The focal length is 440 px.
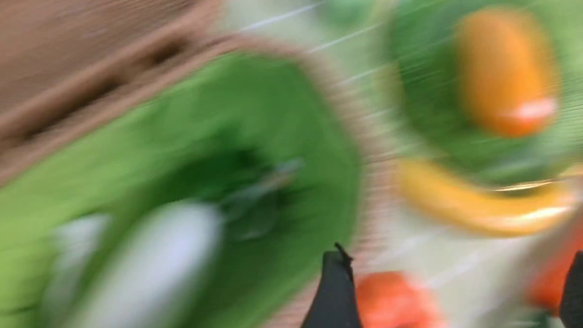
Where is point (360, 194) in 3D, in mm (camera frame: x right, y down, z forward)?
(40, 17, 254)

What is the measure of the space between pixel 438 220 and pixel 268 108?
19.2 centimetres

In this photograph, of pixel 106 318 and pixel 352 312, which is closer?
pixel 352 312

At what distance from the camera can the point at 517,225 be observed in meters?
0.372

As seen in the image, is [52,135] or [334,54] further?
[334,54]

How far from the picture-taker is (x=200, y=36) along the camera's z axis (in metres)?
0.276

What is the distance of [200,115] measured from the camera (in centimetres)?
28.0

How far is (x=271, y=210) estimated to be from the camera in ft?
1.019

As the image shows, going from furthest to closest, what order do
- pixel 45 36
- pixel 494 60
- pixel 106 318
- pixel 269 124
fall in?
pixel 494 60 → pixel 45 36 → pixel 269 124 → pixel 106 318

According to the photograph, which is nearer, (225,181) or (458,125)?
(225,181)

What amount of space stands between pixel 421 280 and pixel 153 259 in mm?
230

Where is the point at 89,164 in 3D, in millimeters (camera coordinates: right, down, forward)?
(-114, 1, 250)

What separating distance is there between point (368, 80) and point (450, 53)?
8.1 cm

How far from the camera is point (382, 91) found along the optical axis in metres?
0.403

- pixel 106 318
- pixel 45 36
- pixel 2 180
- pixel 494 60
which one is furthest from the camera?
pixel 494 60

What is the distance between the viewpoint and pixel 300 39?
1.380 ft

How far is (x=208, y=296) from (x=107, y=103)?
0.447ft

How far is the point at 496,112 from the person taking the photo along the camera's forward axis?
36.9cm

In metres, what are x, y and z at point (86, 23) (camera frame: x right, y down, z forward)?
(-0.154, -0.106, 0.336)

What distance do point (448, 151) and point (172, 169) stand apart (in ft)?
0.798

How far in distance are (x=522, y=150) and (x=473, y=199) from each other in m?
0.096

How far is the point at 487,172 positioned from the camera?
0.408 metres

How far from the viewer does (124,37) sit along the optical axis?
12.95 inches
